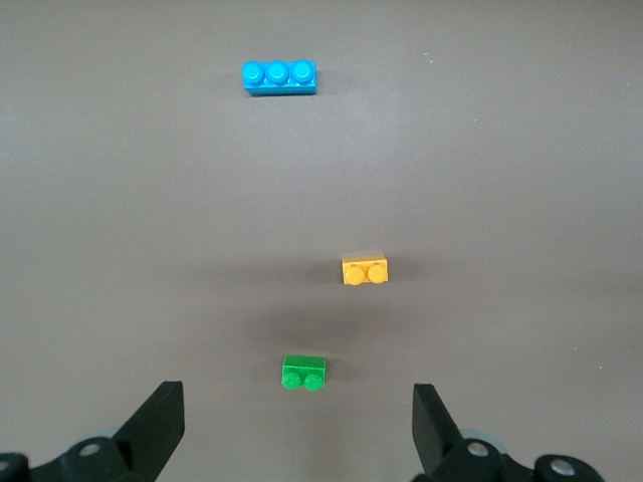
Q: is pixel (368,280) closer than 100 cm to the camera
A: yep
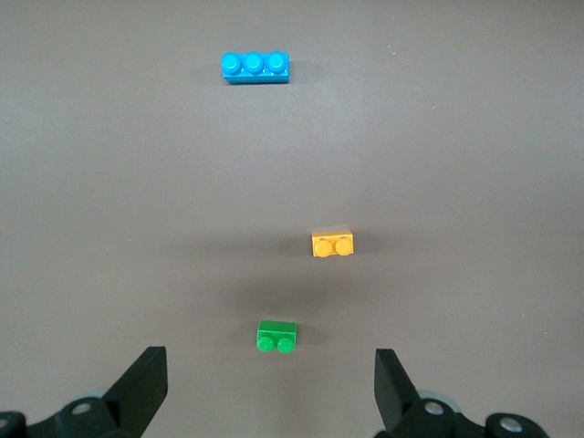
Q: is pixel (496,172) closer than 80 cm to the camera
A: yep
